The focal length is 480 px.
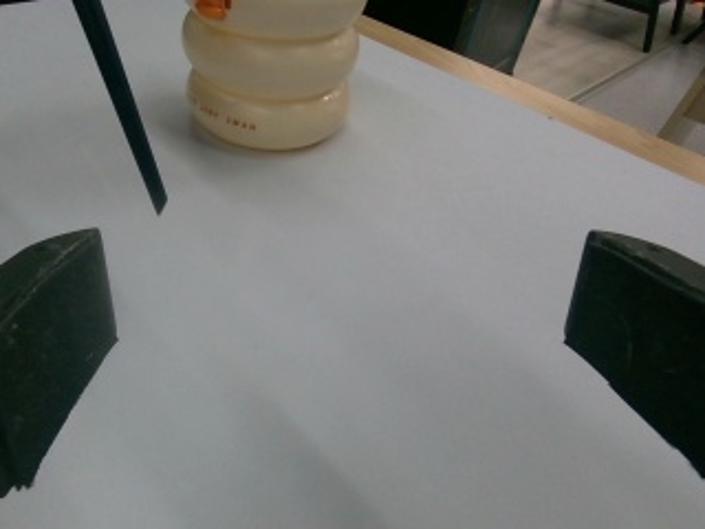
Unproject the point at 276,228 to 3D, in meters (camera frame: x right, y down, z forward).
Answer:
(-0.038, -0.018, 0.238)

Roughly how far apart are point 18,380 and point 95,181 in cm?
21.3

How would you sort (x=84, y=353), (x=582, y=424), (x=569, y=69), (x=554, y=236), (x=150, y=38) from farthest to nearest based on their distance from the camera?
1. (x=569, y=69)
2. (x=150, y=38)
3. (x=554, y=236)
4. (x=582, y=424)
5. (x=84, y=353)

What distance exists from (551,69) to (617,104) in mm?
378

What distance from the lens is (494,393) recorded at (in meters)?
0.19

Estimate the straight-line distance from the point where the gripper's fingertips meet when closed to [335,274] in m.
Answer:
0.11

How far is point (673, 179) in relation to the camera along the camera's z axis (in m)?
0.33

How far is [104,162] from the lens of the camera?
255 mm

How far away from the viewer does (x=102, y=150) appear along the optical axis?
262 millimetres

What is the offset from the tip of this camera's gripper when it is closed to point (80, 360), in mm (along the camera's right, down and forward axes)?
(-45, 10, -36)

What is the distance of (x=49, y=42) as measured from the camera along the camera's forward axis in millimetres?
351

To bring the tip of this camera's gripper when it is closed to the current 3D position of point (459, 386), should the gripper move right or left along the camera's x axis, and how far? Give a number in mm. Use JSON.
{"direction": "right", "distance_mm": 41}

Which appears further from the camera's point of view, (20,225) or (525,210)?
(525,210)

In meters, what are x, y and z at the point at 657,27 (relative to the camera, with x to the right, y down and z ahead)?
(1.861, -1.453, 3.073)

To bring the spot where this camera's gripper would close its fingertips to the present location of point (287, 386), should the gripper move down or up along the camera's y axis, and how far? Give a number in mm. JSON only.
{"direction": "down", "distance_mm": 39}

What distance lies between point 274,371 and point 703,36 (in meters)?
3.83

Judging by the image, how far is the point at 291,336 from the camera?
19.4 cm

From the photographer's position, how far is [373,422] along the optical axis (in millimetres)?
173

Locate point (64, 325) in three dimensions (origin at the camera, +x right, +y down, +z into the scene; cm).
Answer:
(-4.5, 0.9, 7.1)

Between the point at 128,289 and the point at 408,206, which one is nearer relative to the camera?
the point at 128,289

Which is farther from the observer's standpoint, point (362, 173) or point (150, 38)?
point (150, 38)

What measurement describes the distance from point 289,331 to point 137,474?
0.248 feet

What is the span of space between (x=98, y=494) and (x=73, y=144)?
204 millimetres

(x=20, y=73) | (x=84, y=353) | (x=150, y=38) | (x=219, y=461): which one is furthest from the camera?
(x=150, y=38)

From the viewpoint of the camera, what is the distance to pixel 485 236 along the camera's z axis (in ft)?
0.85

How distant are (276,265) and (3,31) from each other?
332 mm

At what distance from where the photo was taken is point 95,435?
152 millimetres
